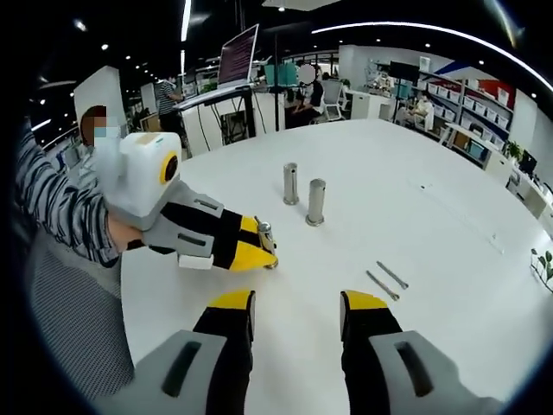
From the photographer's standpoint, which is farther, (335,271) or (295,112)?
(295,112)

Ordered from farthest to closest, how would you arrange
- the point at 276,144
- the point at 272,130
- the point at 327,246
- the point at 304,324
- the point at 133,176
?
1. the point at 272,130
2. the point at 276,144
3. the point at 327,246
4. the point at 304,324
5. the point at 133,176

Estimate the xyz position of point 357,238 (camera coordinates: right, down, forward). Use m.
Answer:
(0.095, 0.036, 0.235)

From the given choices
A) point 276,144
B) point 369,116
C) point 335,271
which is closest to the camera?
point 335,271

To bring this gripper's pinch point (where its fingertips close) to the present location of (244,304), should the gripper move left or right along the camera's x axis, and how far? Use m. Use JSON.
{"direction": "left", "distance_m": 0.027}

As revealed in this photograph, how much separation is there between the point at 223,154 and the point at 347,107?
138.06 inches

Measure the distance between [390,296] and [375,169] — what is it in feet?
0.985

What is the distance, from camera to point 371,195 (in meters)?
0.306

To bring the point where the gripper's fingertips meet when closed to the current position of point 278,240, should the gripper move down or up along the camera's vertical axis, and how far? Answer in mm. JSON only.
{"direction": "up", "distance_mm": 24}

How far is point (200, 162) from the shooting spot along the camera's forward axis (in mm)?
437

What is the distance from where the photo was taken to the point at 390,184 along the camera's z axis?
1.097 ft

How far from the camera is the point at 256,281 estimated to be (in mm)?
193

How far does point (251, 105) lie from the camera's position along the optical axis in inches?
28.59

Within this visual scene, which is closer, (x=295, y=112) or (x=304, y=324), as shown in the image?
(x=304, y=324)

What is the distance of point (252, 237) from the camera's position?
7.39 inches

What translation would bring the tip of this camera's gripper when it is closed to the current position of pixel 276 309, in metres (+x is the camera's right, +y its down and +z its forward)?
(-0.015, 0.038, 0.042)

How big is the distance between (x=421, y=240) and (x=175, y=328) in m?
0.343

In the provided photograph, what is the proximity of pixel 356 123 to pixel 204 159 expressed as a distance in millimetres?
657

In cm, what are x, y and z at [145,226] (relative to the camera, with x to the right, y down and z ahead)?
(-11.2, 1.2, 11.3)

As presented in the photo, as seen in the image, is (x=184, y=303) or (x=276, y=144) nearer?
(x=184, y=303)

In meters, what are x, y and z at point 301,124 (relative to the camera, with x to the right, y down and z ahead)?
(0.192, -1.134, 2.206)

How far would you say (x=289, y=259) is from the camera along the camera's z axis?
0.215 meters

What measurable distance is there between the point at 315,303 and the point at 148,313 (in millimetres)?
201

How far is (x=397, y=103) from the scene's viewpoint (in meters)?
2.681

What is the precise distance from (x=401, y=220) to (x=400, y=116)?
417.2 centimetres

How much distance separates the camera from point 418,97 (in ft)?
10.847

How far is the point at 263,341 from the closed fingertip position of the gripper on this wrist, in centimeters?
6.9
